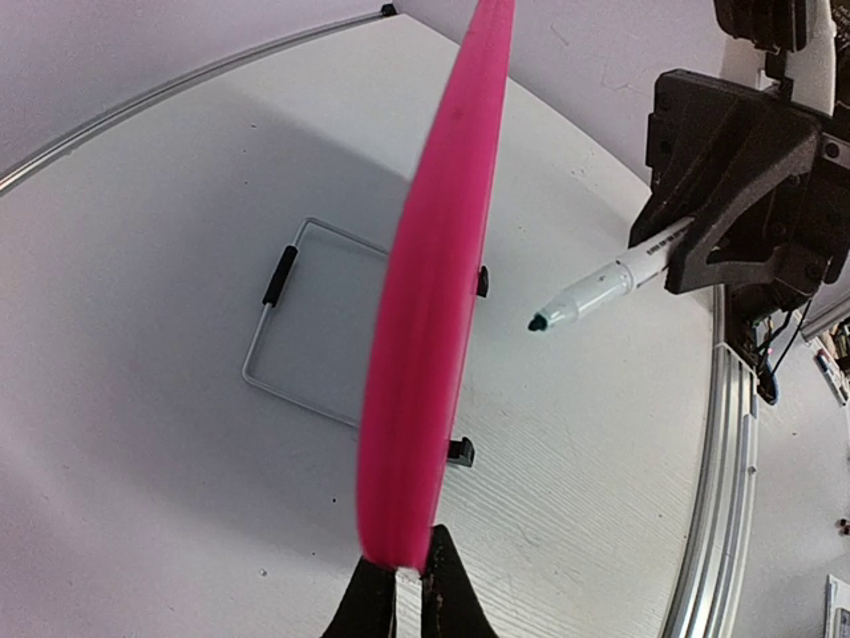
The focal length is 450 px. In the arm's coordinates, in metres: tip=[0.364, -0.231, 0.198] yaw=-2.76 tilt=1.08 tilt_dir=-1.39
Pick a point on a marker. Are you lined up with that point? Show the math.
Marker: at (642, 262)
Going straight down, the gripper lands at: (304, 562)
Gap right in the image ≈ 0.049 m
Gap up in the image ≈ 0.062 m
Image right, in the arm's axes = (cos(yaw), sin(yaw)) = (cos(-2.76), sin(-2.76)) = (-0.928, -0.372)
Image up, in the arm's axes = (-sin(yaw), cos(yaw)) = (0.372, -0.928)
Move = gap right × image right + gap up × image up = 0.049 × (-0.928, -0.372) + 0.062 × (0.372, -0.928) = (-0.022, -0.076) m
Target = tip + move = (0.364, -0.231) + (-0.022, -0.076) = (0.342, -0.307) m
Length of the move = √((-0.022)² + (-0.076)²) = 0.079 m
Lined up (within 0.02 m)? 0.079 ≥ 0.02, so no
